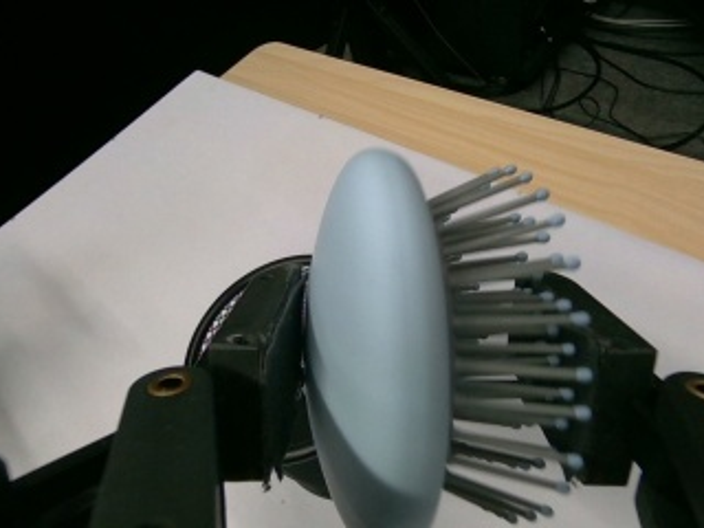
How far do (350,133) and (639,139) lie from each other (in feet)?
3.520

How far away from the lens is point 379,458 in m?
0.070

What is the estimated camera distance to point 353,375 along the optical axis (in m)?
0.071

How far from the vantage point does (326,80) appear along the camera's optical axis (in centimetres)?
50.5

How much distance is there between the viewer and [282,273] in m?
0.097

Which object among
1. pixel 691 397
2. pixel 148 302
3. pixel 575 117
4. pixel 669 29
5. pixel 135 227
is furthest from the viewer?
pixel 669 29

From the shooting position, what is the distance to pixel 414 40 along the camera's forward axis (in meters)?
1.339

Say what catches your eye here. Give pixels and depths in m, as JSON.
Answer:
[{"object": "hairbrush", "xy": [379, 353], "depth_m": 0.068}]

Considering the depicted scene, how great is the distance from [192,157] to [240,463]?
0.423 metres

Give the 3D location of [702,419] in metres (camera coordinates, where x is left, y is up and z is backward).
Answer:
(-0.045, -0.020, -0.061)

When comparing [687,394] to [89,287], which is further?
[89,287]

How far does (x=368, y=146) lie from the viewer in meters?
0.395

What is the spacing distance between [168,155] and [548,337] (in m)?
0.455

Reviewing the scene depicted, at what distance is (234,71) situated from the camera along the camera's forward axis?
0.564 meters

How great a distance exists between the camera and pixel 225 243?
377mm

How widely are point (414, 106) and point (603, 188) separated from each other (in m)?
0.186

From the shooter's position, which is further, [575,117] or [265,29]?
[575,117]

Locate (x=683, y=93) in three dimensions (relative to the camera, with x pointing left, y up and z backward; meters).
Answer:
(-0.867, 0.447, -1.227)
